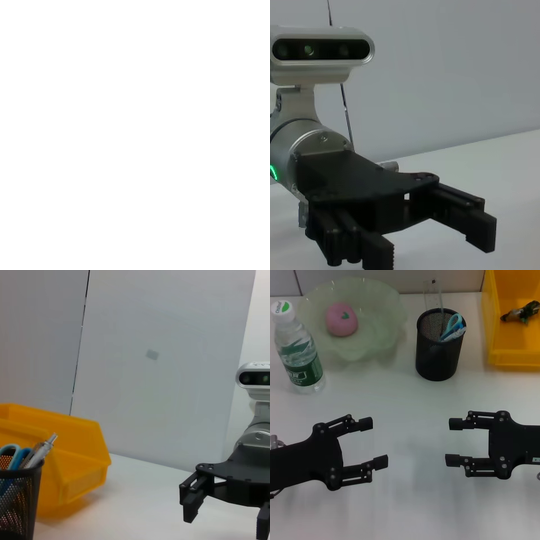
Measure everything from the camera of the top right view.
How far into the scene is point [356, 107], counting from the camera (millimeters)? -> Somewhere near 846 mm.
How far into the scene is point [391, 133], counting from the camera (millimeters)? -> Somewhere near 866 mm.
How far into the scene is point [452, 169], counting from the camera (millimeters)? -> Somewhere near 763 mm.
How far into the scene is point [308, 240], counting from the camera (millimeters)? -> Somewhere near 590 mm.
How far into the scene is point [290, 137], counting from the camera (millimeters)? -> Somewhere near 417 mm.
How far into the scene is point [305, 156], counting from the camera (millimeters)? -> Somewhere near 405 mm.
